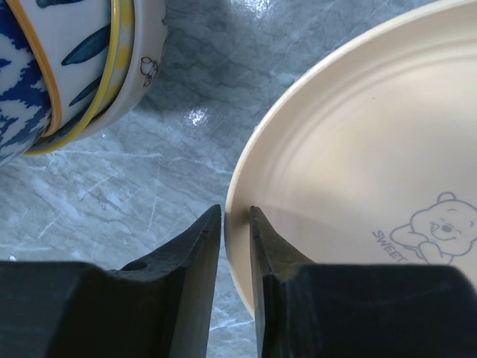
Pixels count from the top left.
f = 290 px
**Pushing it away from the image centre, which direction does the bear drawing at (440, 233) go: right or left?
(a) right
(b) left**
(a)

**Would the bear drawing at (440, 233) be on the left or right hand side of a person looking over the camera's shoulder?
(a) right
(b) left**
(a)

